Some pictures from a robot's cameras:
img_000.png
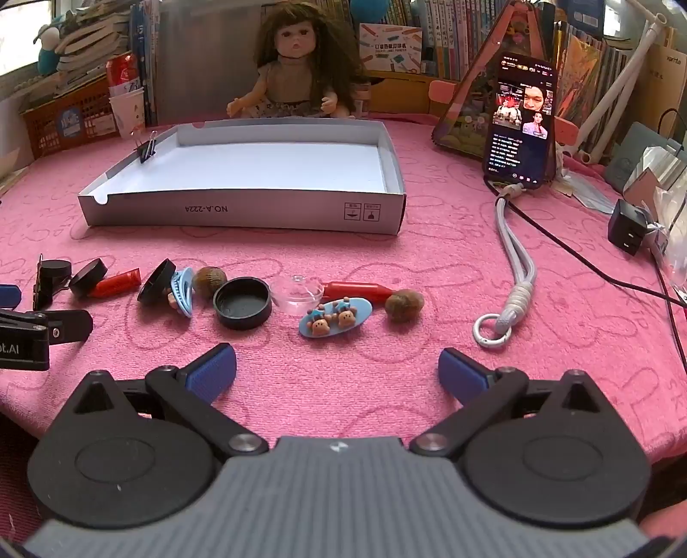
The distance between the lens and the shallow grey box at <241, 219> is 23.8 cm.
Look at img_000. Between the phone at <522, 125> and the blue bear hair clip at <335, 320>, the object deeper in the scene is the phone.
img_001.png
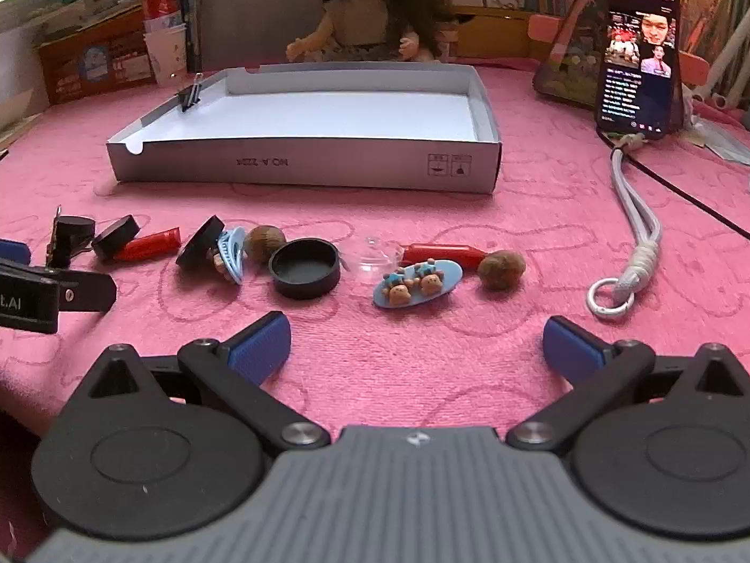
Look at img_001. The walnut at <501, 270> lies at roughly 17.5 cm from the camera.
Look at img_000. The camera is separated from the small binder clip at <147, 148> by 32.6 cm.
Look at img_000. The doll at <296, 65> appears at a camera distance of 43.6 cm.
